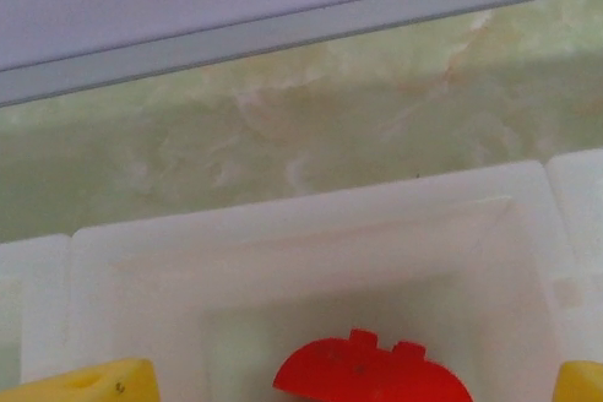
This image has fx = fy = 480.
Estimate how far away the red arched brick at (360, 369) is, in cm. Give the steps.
Actual size ≈ 5.6 cm
Opposite edges: (293, 353), (472, 398)
Apparent size = √((472 − 293)² + (398 − 353)²) = 185 px
Depth = focal length × actual size / apparent size = 480 × 5.6 / 185 = 14.5 cm
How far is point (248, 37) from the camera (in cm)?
24.7
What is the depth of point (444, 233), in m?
0.135
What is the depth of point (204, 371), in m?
0.170
